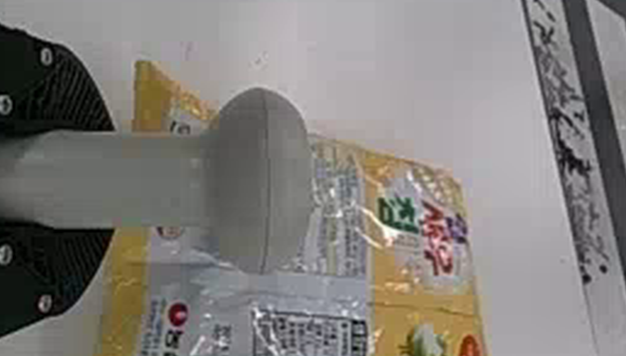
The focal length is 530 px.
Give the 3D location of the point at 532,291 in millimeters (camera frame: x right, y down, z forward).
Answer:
(195, 102, 488)

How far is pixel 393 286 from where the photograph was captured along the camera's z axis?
28.7 cm

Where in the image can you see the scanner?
(259, 179)

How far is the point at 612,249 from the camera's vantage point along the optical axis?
2.481m

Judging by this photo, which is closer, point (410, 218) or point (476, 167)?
point (410, 218)

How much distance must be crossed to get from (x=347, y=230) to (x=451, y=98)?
0.817ft

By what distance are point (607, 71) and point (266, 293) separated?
3292 millimetres

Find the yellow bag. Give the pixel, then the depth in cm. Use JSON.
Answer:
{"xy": [300, 313], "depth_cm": 24.8}

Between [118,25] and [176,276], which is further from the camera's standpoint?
[118,25]

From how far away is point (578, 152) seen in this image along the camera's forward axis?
8.203 ft

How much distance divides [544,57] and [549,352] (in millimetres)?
2335

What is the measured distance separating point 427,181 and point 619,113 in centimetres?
310.7

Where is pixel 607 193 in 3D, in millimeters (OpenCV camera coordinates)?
(1392, 75, 2600)

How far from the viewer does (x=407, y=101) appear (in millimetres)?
441

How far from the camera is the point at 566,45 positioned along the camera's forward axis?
8.977 feet

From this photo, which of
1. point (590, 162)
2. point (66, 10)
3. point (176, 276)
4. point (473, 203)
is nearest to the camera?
point (176, 276)

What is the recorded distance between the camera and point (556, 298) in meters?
0.511

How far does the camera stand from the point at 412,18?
0.478 metres

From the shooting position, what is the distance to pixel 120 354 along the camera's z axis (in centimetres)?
21.4
